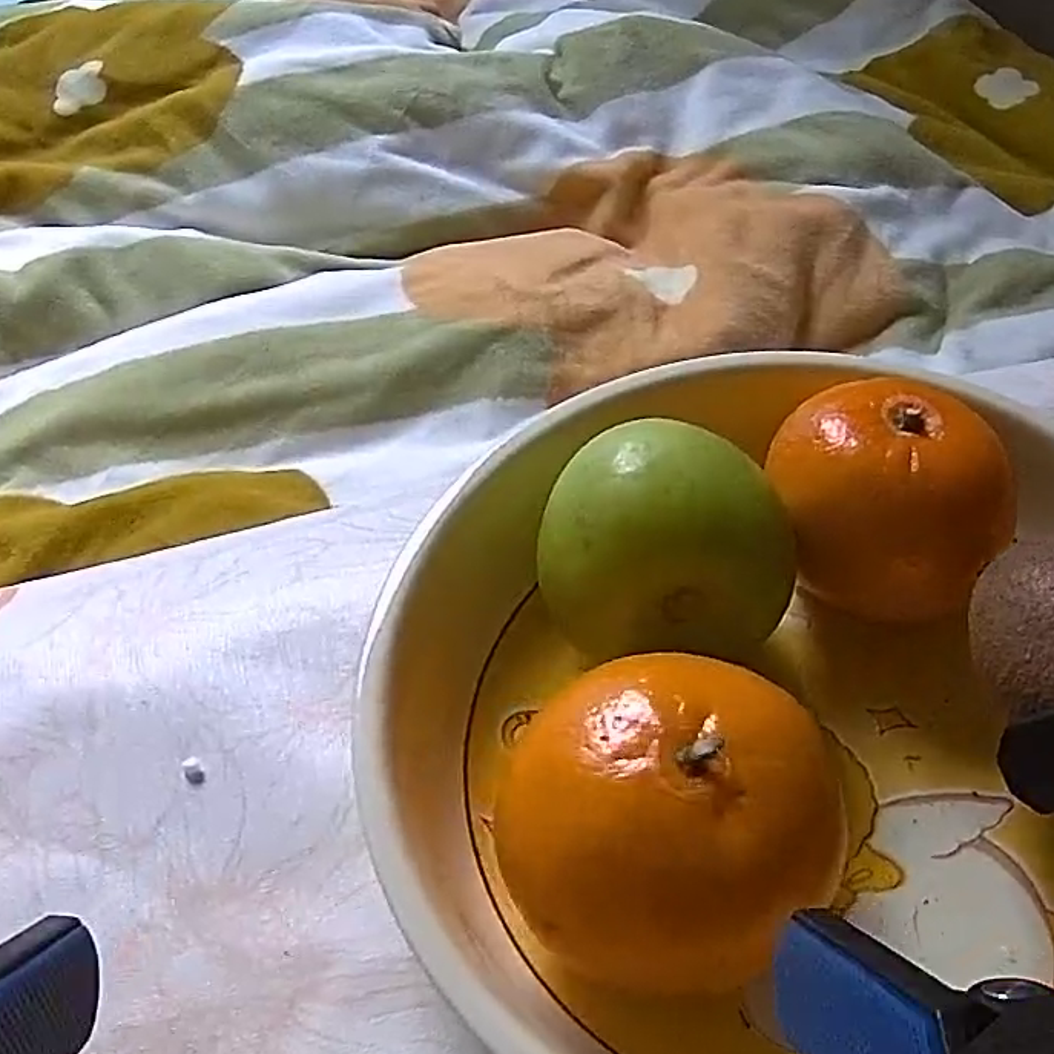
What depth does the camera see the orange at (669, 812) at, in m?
Around 0.176 m.
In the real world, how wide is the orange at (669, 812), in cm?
Somewhere near 6.0 cm.
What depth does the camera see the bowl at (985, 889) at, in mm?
213 mm.
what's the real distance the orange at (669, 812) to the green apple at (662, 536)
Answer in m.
Around 0.063 m, point to point.
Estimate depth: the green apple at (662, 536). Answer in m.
Somewhere near 0.217 m.
